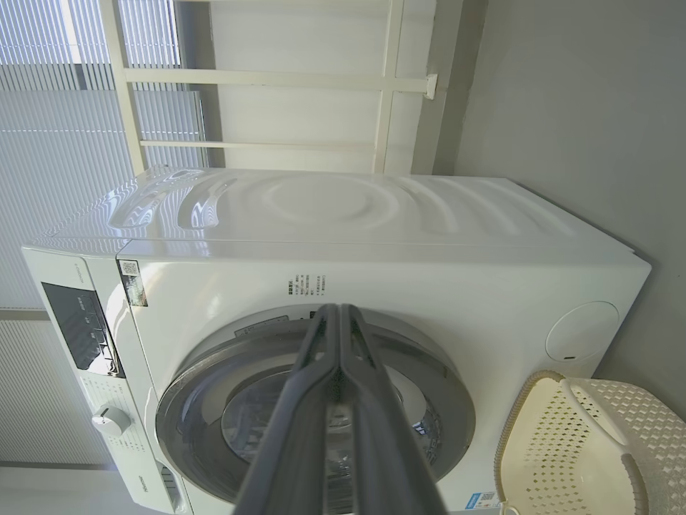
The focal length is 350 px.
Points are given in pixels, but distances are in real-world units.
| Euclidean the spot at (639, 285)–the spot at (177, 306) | 56.7 cm |
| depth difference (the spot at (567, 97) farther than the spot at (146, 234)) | 17.1 cm |
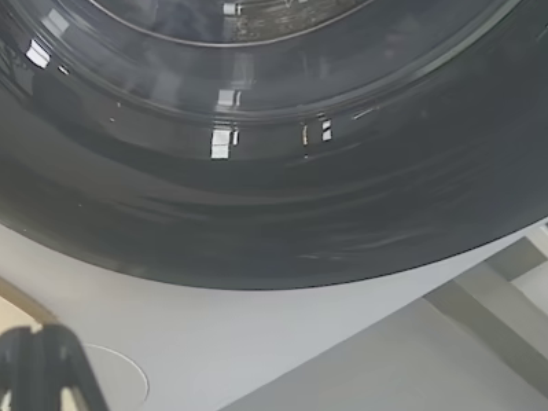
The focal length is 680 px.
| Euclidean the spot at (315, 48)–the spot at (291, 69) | 1.5 cm |
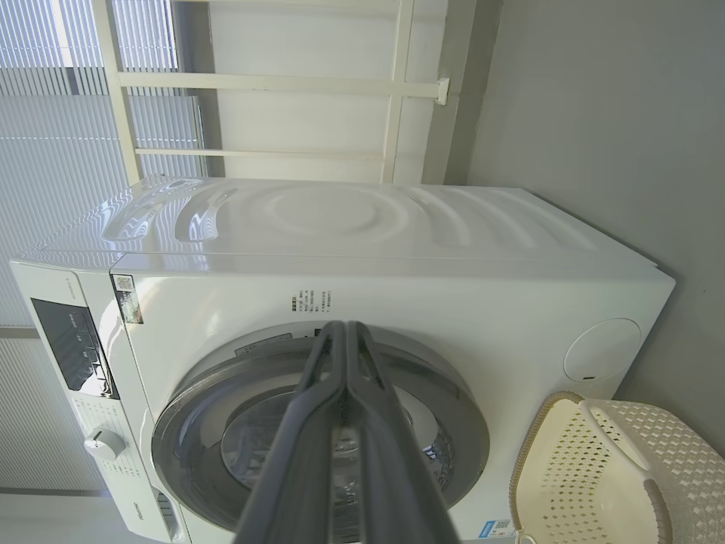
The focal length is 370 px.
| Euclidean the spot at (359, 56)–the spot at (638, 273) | 85.3 cm |
